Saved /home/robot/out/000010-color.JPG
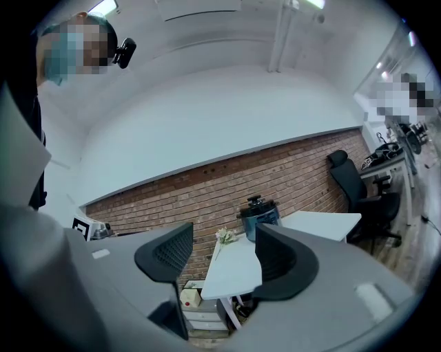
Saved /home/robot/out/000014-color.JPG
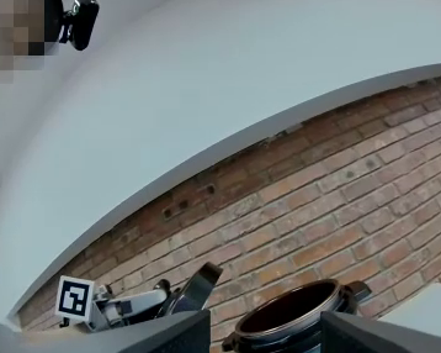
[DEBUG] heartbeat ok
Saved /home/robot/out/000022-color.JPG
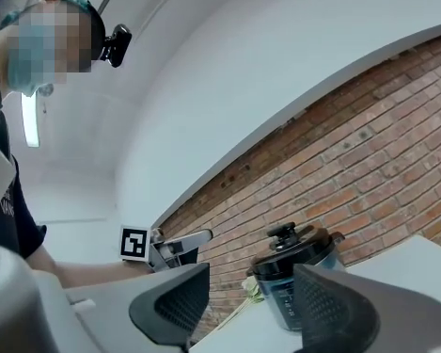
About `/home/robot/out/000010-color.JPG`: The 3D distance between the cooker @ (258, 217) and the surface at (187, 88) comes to 165 cm.
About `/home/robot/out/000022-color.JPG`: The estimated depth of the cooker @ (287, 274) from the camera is 25 cm.
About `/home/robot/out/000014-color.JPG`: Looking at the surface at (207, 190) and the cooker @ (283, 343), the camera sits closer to the cooker @ (283, 343).
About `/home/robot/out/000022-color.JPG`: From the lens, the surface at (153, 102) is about 140 cm away.
